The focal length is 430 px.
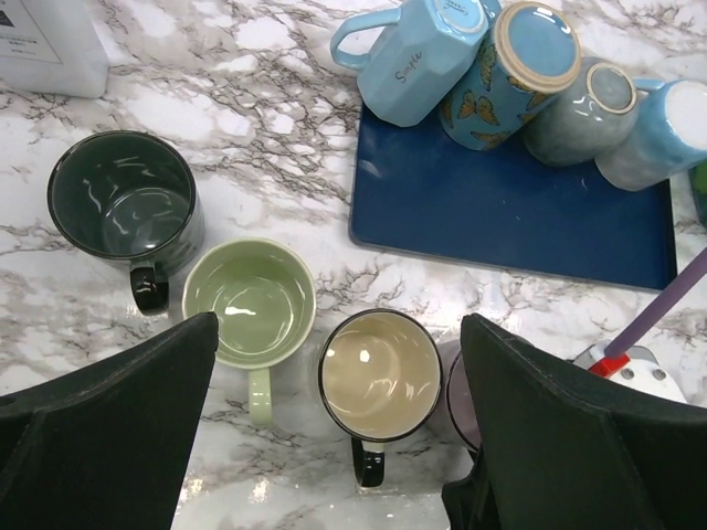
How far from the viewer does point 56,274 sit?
13.51 inches

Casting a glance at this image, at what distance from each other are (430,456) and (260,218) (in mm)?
259

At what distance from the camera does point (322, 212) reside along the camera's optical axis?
403 mm

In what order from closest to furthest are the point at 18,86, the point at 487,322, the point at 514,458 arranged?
the point at 514,458 → the point at 487,322 → the point at 18,86

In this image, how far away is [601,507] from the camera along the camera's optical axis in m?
0.07

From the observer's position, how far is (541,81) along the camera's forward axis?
344 millimetres

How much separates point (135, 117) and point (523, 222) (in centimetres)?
38.5

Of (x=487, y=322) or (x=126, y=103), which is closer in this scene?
(x=487, y=322)

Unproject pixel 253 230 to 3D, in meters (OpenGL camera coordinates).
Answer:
(-0.092, 0.036, -0.386)

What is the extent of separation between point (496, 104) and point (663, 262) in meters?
0.27

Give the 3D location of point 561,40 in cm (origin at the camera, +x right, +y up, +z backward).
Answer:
(17.0, 19.1, -35.5)

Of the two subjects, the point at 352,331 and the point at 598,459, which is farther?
the point at 352,331

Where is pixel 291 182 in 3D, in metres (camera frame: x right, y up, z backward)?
(-0.061, 0.081, -0.403)

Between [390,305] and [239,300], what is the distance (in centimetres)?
13.4

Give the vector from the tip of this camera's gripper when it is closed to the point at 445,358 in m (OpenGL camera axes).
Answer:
(0.073, -0.047, -0.174)

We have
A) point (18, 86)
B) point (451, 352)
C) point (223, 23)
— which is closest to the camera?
point (451, 352)

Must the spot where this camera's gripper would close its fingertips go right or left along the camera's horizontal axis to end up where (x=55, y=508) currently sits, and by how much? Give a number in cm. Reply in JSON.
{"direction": "left", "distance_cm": 4.4}

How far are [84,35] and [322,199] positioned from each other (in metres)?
0.23

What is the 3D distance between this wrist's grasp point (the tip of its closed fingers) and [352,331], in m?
0.22

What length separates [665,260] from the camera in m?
0.47

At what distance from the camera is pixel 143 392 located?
99 mm

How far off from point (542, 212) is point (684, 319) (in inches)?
7.79

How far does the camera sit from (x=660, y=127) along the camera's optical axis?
0.41 m

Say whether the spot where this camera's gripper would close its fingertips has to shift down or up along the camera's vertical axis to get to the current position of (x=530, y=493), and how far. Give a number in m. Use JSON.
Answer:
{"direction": "down", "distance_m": 0.030}

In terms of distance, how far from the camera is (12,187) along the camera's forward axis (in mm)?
350

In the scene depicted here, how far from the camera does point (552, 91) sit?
0.35 m

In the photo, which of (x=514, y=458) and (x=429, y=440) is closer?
(x=514, y=458)
